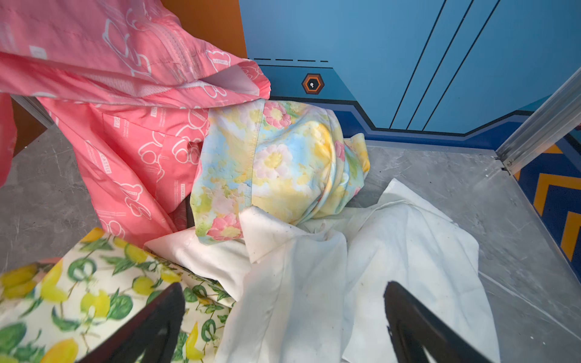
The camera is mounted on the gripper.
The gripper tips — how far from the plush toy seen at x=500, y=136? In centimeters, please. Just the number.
not in frame

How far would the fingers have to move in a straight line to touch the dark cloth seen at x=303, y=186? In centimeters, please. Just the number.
dark cloth not visible

